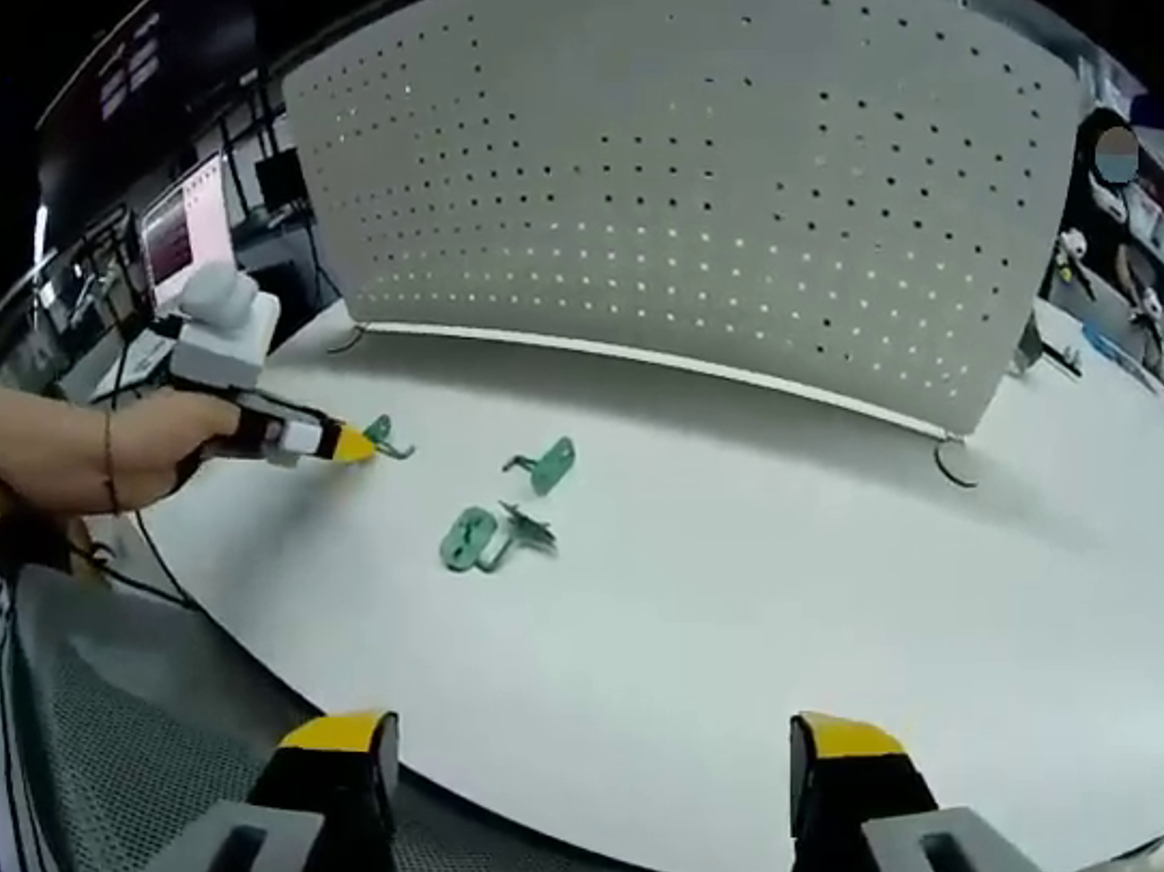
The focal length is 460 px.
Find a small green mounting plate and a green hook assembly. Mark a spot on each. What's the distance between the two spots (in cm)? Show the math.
Small green mounting plate: pixel (471, 531), depth ≈ 28.6 cm
Green hook assembly: pixel (548, 471), depth ≈ 30.3 cm
Difference across the image ≈ 6.3 cm
Depth difference = 30.3 - 28.6 = 1.7 cm
Total distance = sqrt(difference across the image^2 + depth difference^2) = sqrt(6.3^2 + 1.7^2) = 6.5 cm
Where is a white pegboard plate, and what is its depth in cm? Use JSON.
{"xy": [791, 181], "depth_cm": 23.0}
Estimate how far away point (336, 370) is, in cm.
46.0
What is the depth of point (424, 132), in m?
0.283
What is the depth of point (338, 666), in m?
0.236
